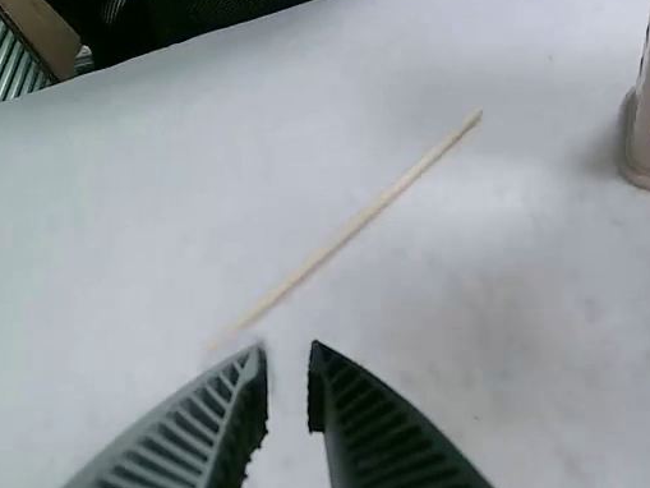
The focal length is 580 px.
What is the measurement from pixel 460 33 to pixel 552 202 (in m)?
0.147

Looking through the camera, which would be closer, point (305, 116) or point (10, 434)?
point (10, 434)

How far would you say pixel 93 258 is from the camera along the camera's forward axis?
0.326 meters

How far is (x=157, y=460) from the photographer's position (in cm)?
9.2

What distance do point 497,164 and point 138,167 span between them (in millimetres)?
219

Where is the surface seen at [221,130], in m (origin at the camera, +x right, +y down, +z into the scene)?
(-0.066, -0.073, 0.368)

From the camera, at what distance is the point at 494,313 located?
0.244 meters

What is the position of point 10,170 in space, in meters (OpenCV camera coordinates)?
(-0.223, -0.052, 0.401)

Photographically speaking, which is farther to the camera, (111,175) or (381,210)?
(111,175)

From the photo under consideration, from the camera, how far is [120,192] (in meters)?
0.357

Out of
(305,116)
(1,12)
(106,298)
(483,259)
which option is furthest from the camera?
(1,12)

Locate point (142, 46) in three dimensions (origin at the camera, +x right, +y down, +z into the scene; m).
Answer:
(-0.222, -0.240, 0.695)

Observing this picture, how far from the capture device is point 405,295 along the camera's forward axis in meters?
0.261

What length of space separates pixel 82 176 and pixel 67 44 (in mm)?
762

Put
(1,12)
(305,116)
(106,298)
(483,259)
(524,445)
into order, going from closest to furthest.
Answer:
(524,445) → (483,259) → (106,298) → (305,116) → (1,12)

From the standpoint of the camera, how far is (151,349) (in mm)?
278

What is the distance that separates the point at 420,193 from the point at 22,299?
9.00 inches

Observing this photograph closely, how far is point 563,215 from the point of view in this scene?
0.266 metres

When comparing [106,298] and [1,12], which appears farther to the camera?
[1,12]

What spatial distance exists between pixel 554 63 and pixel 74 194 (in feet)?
0.980

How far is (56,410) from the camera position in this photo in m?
0.269

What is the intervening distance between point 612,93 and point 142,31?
0.549 metres

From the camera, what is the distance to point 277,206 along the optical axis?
0.314 m
